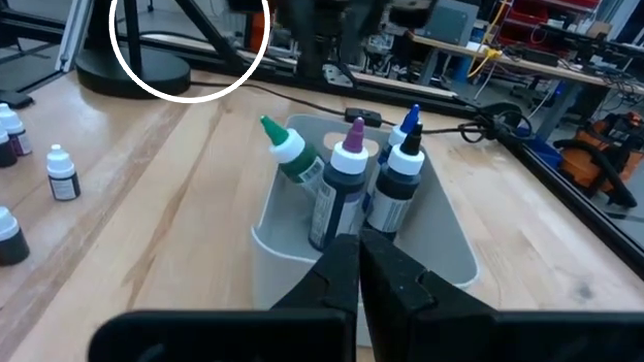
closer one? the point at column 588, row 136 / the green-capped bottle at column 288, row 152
The green-capped bottle at column 288, row 152
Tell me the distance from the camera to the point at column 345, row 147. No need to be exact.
26 centimetres
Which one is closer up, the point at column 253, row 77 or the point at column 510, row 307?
The point at column 510, row 307
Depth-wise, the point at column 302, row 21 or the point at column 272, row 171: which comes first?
The point at column 302, row 21
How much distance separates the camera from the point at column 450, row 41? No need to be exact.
203 centimetres
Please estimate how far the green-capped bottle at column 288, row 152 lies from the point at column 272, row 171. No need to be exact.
12 centimetres
